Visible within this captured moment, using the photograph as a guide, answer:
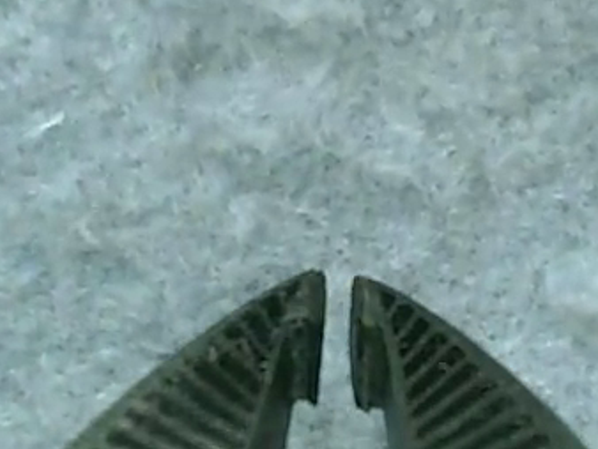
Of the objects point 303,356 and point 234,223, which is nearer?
point 303,356

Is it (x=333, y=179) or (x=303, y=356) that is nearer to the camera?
(x=303, y=356)

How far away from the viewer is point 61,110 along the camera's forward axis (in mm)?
152

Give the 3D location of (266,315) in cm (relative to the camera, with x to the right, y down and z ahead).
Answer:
(-0.5, 1.3, 11.8)

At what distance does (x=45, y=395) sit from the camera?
0.150m

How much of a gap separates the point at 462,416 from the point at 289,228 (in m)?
0.056

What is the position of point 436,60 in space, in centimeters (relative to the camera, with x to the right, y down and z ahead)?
(2.5, -3.0, 14.1)

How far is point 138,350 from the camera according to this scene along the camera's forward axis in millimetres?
147

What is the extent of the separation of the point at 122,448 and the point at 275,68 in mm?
75

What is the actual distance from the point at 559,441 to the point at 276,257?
66 millimetres

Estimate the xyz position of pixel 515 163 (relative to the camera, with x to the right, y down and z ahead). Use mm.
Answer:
(38, -11, 138)

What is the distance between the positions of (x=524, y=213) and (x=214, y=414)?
6.7 cm

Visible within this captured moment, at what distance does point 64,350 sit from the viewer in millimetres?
149

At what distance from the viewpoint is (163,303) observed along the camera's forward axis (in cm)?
14.7

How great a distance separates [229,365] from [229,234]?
0.041m

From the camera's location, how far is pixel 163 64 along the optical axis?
14.9cm

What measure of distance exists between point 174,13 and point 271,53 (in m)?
0.020

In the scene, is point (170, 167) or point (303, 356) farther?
point (170, 167)

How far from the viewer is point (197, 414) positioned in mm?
99

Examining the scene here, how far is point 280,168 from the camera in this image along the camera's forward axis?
0.474 feet

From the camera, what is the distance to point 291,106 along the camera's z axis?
0.145 metres
